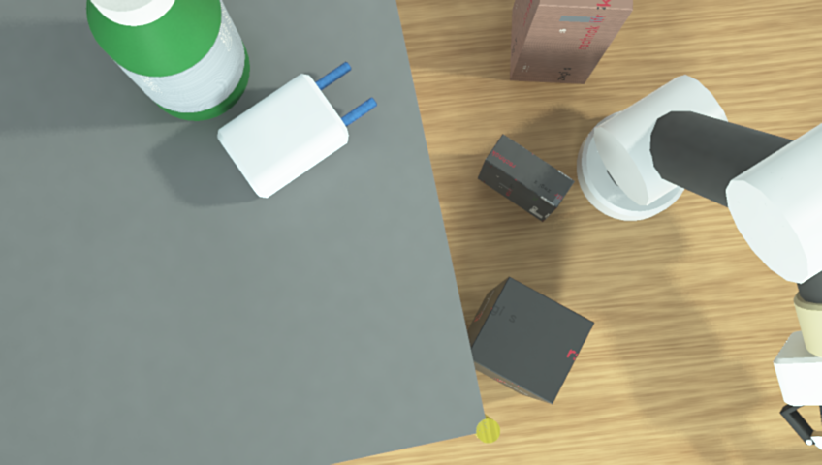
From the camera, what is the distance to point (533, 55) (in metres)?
0.860

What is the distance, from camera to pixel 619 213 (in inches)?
35.16

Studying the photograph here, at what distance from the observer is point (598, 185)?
35.12 inches

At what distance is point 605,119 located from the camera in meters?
0.903

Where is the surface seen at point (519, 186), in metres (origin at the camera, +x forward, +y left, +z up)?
(0.850, -0.095, 0.041)

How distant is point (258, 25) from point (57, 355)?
0.541 ft

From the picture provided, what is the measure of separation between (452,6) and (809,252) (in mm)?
481

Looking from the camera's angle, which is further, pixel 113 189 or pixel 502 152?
pixel 502 152

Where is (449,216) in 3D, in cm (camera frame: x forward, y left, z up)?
(92.3, -3.7, 1.5)

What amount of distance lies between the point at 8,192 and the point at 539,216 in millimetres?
575

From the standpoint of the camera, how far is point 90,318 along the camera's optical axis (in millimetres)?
407

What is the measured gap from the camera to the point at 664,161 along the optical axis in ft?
2.455

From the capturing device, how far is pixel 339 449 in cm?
40.1

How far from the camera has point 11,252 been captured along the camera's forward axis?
16.16 inches

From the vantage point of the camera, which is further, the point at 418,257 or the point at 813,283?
the point at 813,283

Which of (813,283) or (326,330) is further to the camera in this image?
(813,283)

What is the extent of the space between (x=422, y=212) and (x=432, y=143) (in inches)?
20.62
